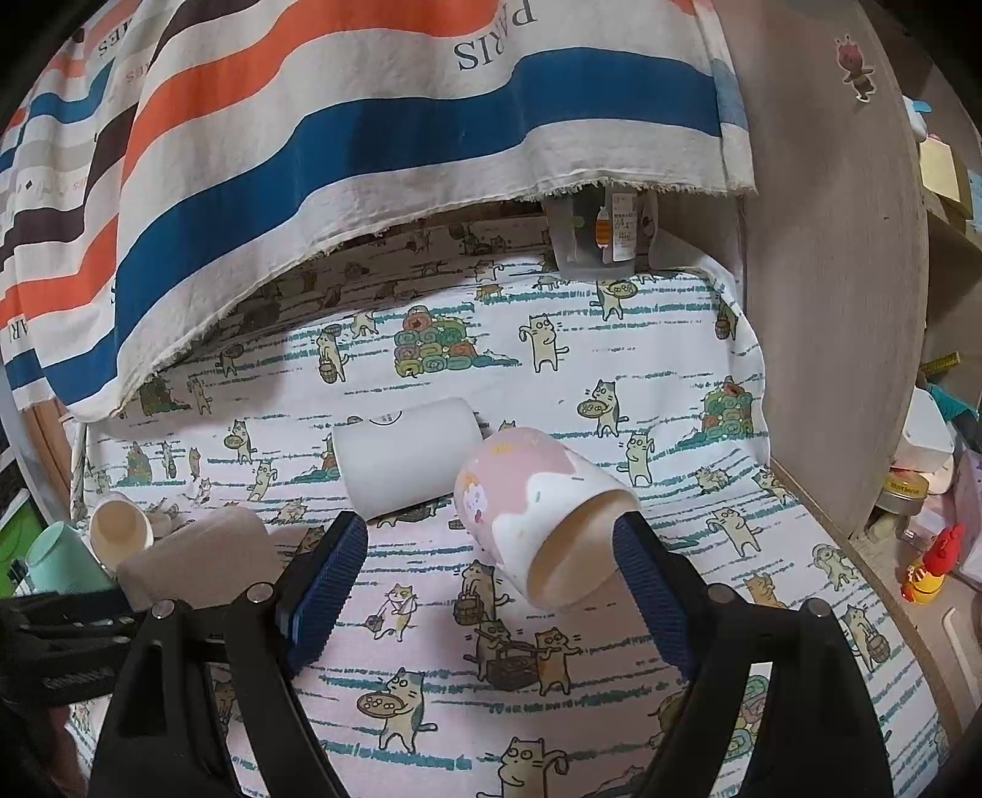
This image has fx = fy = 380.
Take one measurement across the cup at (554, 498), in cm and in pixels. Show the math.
Physical size ~ 7.5 cm
Opposite edges: (501, 572), (583, 458)
Size in pixels = sqrt((583 - 501)**2 + (572 - 458)**2) = 140 px
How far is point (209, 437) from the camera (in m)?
0.364
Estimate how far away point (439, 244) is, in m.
0.438
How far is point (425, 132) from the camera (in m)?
0.245
